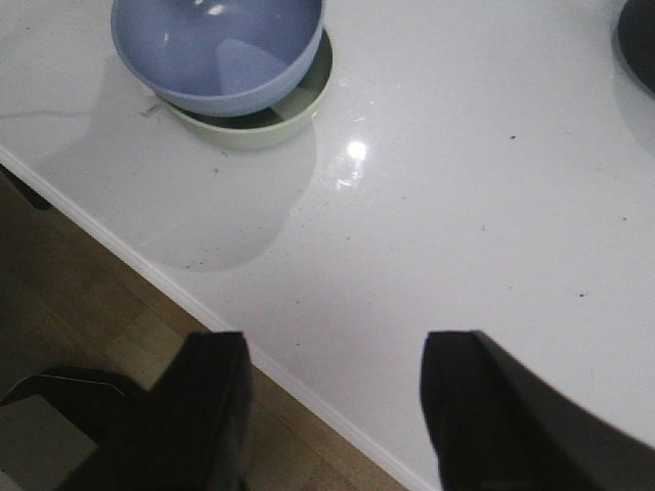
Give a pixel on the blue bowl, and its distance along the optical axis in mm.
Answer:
(215, 51), 395 mm

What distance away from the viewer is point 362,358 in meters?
0.34

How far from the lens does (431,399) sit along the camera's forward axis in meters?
0.10

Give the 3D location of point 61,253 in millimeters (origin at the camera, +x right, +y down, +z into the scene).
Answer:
(-570, 42, 1104)

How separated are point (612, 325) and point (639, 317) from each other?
0.90 inches

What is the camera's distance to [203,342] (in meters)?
0.10

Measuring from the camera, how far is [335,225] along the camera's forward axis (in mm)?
376

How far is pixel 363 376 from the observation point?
336 mm

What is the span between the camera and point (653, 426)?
34.1 centimetres

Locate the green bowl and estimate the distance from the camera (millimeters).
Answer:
(257, 131), 337 millimeters

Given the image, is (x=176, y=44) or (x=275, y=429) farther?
(x=275, y=429)

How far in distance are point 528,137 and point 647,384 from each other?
0.673 feet

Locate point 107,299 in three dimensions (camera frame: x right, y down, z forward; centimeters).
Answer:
(-45.8, 13.9, 107.4)

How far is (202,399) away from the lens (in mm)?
84

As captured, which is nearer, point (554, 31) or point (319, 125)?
point (319, 125)

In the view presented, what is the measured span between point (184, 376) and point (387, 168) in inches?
12.91

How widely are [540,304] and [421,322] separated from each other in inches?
3.56

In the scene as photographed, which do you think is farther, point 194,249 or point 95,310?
point 95,310

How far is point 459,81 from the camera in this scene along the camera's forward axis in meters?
0.44
